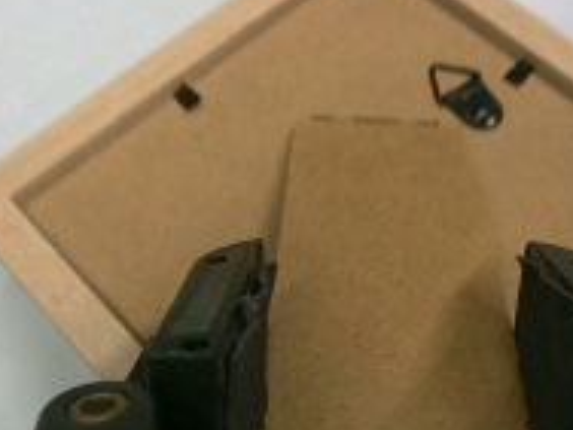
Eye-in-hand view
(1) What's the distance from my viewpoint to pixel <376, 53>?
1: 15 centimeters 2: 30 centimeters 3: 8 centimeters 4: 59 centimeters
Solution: 1
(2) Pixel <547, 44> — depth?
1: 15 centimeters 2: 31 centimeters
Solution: 1
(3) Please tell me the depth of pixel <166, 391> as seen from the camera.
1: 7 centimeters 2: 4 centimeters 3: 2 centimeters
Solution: 1
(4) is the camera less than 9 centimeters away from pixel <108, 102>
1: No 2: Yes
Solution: 1
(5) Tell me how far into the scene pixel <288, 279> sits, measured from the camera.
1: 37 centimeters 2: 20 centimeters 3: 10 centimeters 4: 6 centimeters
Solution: 3
